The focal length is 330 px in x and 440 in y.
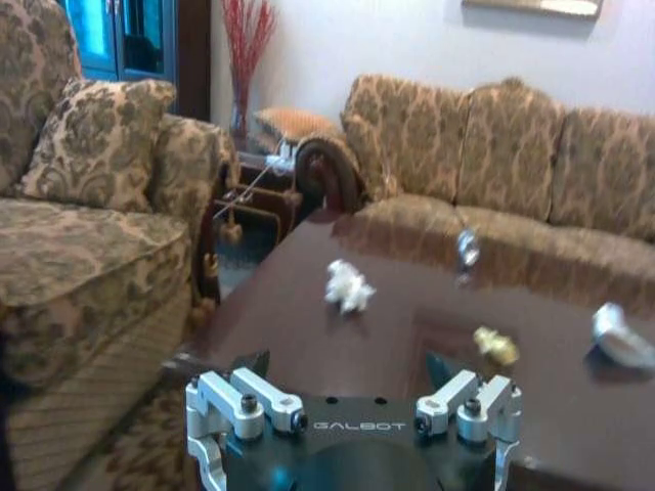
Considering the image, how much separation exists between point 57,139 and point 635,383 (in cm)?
155.7

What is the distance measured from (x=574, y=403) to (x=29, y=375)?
0.953m

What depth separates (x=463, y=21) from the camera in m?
2.129

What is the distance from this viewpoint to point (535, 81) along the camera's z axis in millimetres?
2094

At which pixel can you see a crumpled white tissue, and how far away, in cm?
[348,283], 59.5 cm

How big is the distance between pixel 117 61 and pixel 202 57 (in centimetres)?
55.7

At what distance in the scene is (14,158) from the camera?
1.070m

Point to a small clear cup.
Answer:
(468, 247)

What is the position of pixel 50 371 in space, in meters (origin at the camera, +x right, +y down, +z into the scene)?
(-0.589, 0.196, 0.685)

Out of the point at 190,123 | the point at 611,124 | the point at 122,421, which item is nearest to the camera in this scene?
the point at 122,421

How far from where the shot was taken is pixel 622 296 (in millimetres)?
831

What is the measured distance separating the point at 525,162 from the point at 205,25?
2267 millimetres

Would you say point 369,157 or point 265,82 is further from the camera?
point 265,82

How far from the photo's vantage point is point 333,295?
1.960ft

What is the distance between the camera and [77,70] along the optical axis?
1294 mm

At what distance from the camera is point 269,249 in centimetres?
185.4

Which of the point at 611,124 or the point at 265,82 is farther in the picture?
the point at 265,82

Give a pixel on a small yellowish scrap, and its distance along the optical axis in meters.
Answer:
(496,345), 0.518 meters

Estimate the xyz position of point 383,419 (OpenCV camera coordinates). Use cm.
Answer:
(2.0, 5.1, 12.9)

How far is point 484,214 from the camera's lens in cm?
179.1
